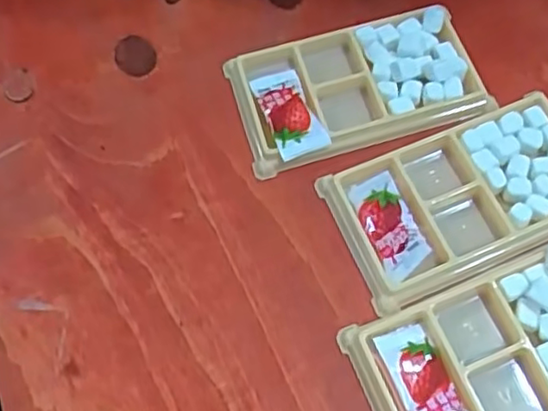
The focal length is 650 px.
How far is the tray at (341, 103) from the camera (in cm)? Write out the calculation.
Edge pixels: (241, 123), (468, 55)
Physical size: about 13.4 cm
Apparent size = sqrt((468 - 241)^2 + (123 - 55)^2) = 237 px
Depth = focal length * physical size / apparent size = 650 * 13.4 / 237 = 36.8 cm
